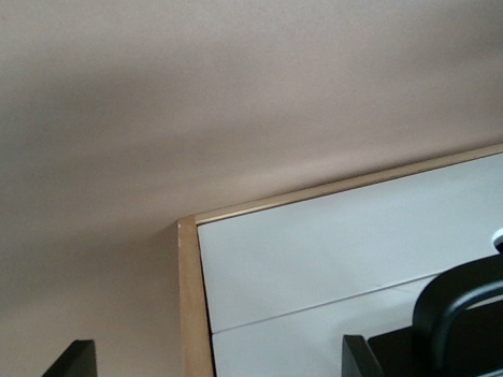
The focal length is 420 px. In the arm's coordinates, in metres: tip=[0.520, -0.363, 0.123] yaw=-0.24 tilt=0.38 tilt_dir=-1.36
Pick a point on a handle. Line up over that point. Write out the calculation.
Handle: pixel (501, 292)
Going straight down, the gripper lands at: (198, 205)
Gap right in the picture ≈ 0.094 m
Gap up in the picture ≈ 0.031 m, ignoring height (the point only appears below the landing spot because of the viewpoint)
Picture right, in the arm's axes = (cos(yaw), sin(yaw)) = (cos(-0.24), sin(-0.24)) = (0.971, -0.238)
Picture up, in the arm's axes = (-sin(yaw), cos(yaw)) = (0.238, 0.971)
Move = gap right × picture right + gap up × picture up = 0.094 × (0.971, -0.238) + 0.031 × (0.238, 0.971) = (0.099, 0.008) m
New position = tip + move = (0.520, -0.363) + (0.099, 0.008) = (0.619, -0.355) m
Distance to move = √(0.099² + 0.008²) = 0.099 m
Lined up before moving (within 0.02 m)? 0.099 ≥ 0.02, so no
